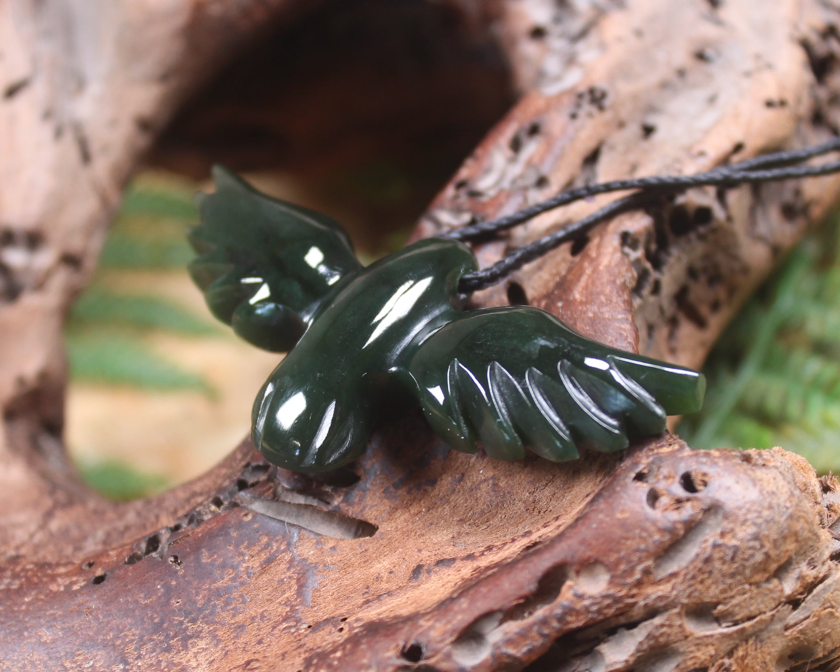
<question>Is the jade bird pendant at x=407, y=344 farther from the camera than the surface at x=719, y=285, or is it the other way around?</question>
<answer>the surface at x=719, y=285</answer>
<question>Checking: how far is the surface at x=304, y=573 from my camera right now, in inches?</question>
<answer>4.1in</answer>
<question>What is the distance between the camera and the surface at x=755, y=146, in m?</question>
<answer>0.130m</answer>
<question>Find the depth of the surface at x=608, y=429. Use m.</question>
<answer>0.093m</answer>
